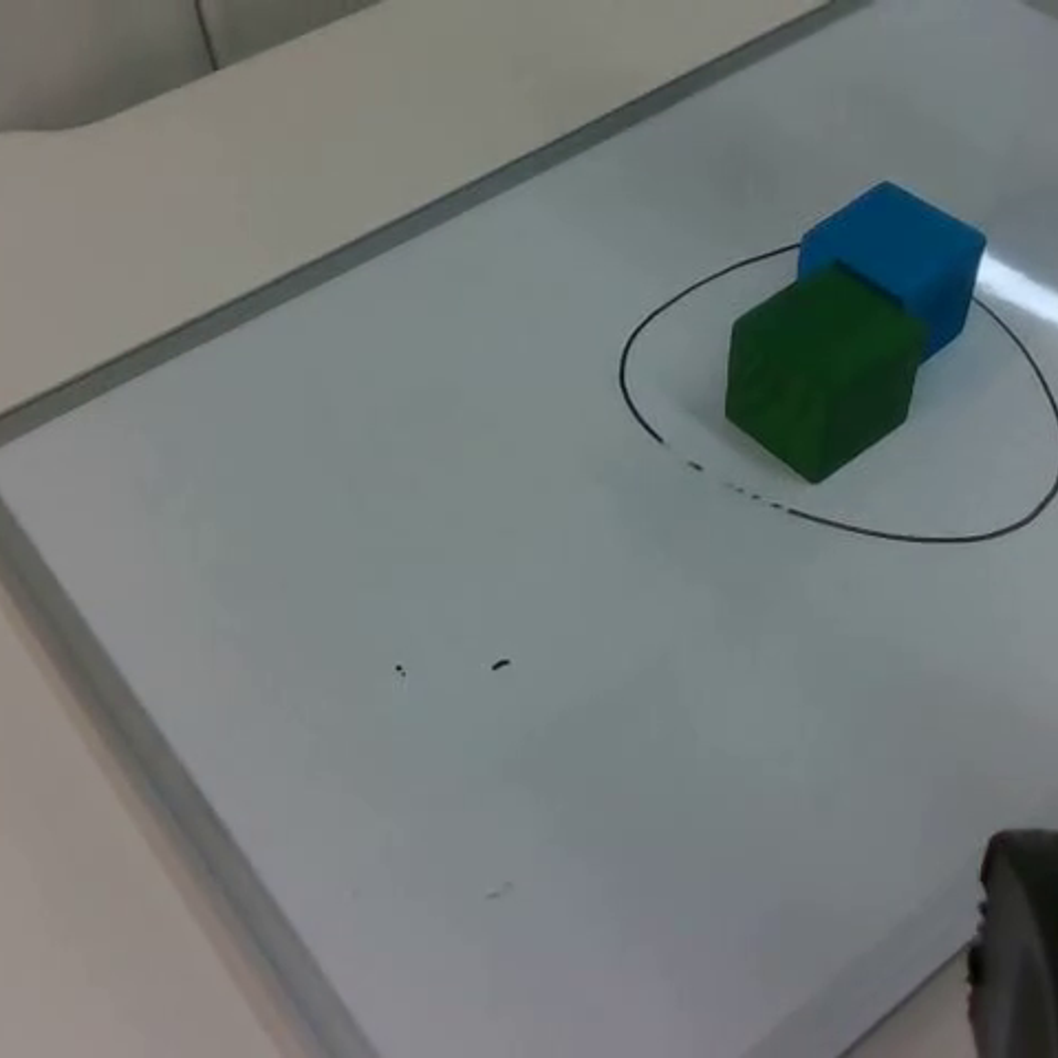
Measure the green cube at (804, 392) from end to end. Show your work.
True size ≈ 6.8 cm
Edges: (763, 446), (880, 294)
Apparent size = √((880 - 763)² + (446 - 294)²) = 192 px
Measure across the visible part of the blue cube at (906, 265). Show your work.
True size ≈ 6.4 cm
Edges: (830, 216), (968, 305)
Apparent size = √((968 - 830)² + (305 - 216)²) = 164 px
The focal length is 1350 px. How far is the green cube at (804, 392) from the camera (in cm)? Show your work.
Depth = focal length · true size / apparent size = 1350 · 6.8 / 192 = 47.8 cm
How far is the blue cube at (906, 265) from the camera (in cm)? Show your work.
Depth = focal length · true size / apparent size = 1350 · 6.4 / 164 = 52.7 cm
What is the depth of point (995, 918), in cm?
11.7
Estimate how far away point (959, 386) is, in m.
0.534
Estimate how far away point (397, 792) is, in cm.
43.5
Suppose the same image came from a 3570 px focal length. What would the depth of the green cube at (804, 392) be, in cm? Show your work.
Depth = focal length · true size / apparent size = 3570 · 6.8 / 192 = 126.4 cm
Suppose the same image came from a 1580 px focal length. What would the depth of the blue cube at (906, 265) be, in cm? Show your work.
Depth = focal length · true size / apparent size = 1580 · 6.4 / 164 = 61.7 cm
